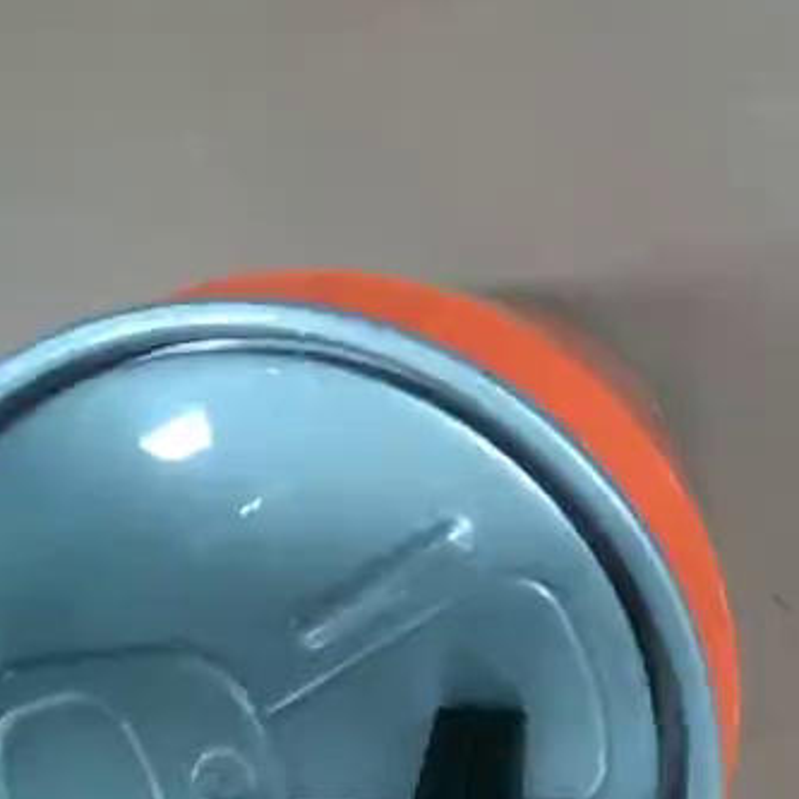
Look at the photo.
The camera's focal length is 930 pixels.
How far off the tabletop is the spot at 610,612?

206 mm.

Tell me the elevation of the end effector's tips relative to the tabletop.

203 mm.

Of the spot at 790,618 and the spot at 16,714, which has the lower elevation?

The spot at 790,618.

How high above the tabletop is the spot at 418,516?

207 mm.

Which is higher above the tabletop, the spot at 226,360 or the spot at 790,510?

The spot at 226,360.

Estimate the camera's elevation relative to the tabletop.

351 mm.

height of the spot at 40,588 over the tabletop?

205 mm.

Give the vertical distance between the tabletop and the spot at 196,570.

205 mm.

